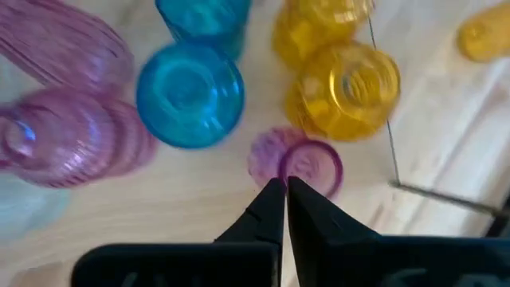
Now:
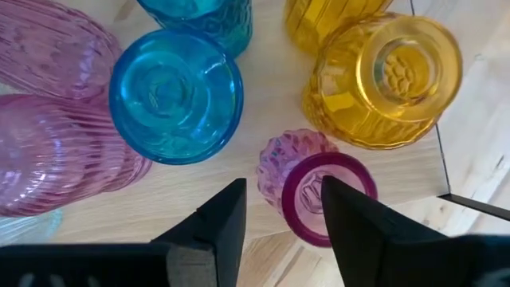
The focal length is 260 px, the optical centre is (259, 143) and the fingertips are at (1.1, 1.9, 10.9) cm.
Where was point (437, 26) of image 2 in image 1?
[386, 55]
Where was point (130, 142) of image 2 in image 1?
[151, 130]
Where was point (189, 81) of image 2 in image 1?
[208, 85]
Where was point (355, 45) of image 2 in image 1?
[330, 65]
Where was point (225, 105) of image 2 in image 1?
[231, 103]
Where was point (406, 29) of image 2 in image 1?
[366, 56]
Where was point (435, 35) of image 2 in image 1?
[384, 62]
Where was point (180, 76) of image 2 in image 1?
[202, 80]
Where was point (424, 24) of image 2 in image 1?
[377, 53]
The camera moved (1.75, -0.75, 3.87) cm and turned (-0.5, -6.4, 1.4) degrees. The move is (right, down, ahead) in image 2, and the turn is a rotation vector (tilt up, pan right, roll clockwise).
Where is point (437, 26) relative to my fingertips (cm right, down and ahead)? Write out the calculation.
Same point in image 1: (386, 55)
Lens distortion: small
Without the rotation = (386, 55) rotated by (0.5, 6.4, -1.4) degrees = (422, 43)
Shift in y = 43 − 26 = 17 px
Pixels from centre = 43 − 143 = -100 px
Depth = (focal length × move down − pixels from centre × move ahead) ÷ shift = (260 × (-0.75) − (-100) × 3.87) ÷ 17 = (-195 − (-387)) ÷ 17 = 192 ÷ 17 = 11.3 cm
Right of the camera = (x − centre x) × depth ÷ focal length = (437 − 259) × 11.3 ÷ 260 = 7.7 cm
Down from the camera = (y − centre y) × depth ÷ focal length = (26 − 143) × 11.3 ÷ 260 = -5.1 cm
Offset = (right, down, depth) − fingertips = (7.7, -5.1, 11.3) − (1.1, 1.9, 10.9) = (6.6, -7.0, 0.4) cm
Between the fingers? no
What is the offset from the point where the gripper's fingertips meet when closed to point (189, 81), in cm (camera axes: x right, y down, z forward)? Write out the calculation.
Same point in image 1: (208, 85)
Lens distortion: small
Without the rotation = (208, 85) rotated by (0.5, 6.4, -1.4) degrees = (236, 84)
Shift in x = 236 − 189 = 47 px
Pixels from centre = 236 − 259 = -23 px
Depth = (focal length × move right − pixels from centre × move ahead) ÷ shift = (260 × 1.75 − (-23) × 3.87) ÷ 47 = (455 − (-89.01)) ÷ 47 = 544.01 ÷ 47 = 11.6 cm
Right of the camera = (x − centre x) × depth ÷ focal length = (189 − 259) × 11.6 ÷ 260 = -3.1 cm
Down from the camera = (y − centre y) × depth ÷ focal length = (81 − 143) × 11.6 ÷ 260 = -2.8 cm
Offset = (right, down, depth) − fingertips = (-3.1, -2.8, 11.6) − (1.1, 1.9, 10.9) = (-4.2, -4.7, 0.7) cm
Between the fingers? no
